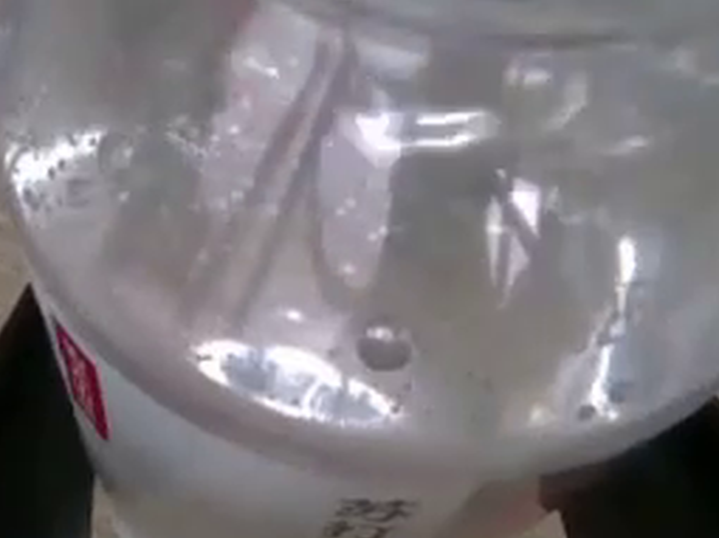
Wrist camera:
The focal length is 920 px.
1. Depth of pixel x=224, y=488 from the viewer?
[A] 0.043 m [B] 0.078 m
B
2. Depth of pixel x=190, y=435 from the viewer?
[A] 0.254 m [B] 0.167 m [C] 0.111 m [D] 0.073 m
D
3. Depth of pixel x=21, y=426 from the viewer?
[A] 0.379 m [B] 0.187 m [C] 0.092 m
C
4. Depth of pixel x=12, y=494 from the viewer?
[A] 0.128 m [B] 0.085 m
B
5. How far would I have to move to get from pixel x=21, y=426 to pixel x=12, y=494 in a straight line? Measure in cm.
0.9 cm
